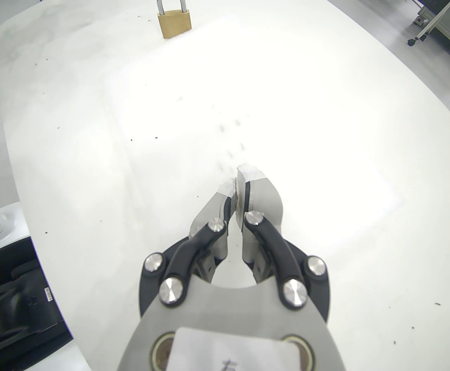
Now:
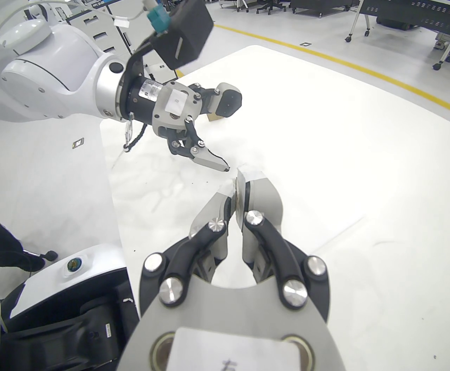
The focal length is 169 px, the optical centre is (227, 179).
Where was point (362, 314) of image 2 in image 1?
[337, 310]
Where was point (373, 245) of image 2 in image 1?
[358, 232]
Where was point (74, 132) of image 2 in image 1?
out of view
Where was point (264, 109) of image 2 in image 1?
[249, 33]
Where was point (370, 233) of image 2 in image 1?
[357, 218]
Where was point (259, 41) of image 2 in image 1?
out of view
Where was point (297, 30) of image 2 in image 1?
out of view
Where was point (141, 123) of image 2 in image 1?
[57, 29]
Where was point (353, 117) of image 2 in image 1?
[354, 70]
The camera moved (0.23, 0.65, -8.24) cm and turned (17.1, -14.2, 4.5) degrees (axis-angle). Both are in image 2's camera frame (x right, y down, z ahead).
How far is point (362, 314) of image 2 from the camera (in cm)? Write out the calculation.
Same point in image 1: (337, 310)
Lens distortion: too large to triangulate
Depth by eye ≈ 15.9 cm
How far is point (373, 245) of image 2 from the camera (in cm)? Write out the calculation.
Same point in image 1: (358, 232)
Lens distortion: too large to triangulate
Depth by eye ≈ 19.1 cm
